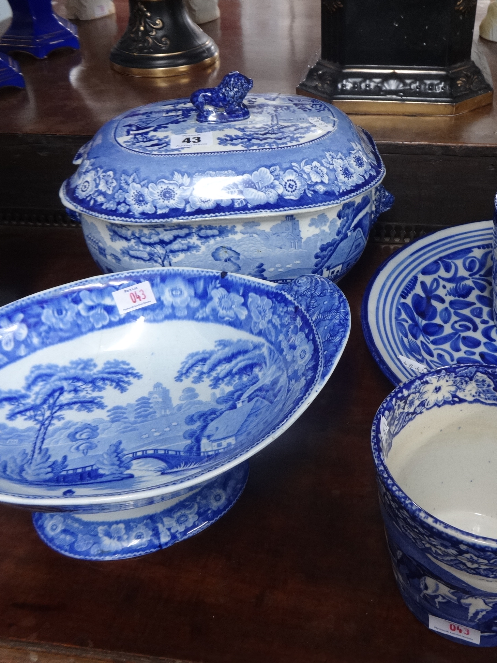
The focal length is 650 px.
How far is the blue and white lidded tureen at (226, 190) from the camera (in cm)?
56.1
